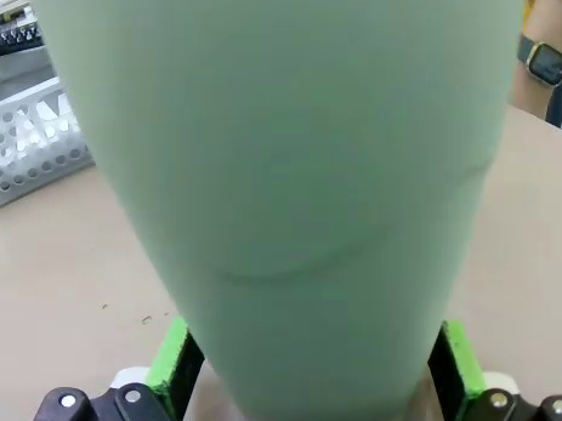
[INFO] point (353, 245) depth: 2.6 inches
[INFO] point (3, 218) depth from viewpoint: 10.8 inches
[INFO] sensor-to-point (51, 187) distance: 11.7 inches
[INFO] point (268, 333) depth value: 3.3 inches
[INFO] true distance point (353, 245) to point (51, 187): 11.6 inches
[INFO] depth to point (73, 217): 10.4 inches
[INFO] more distant: point (323, 391) or point (505, 348): point (505, 348)
[INFO] d(point (268, 333), point (3, 218)): 10.8 inches
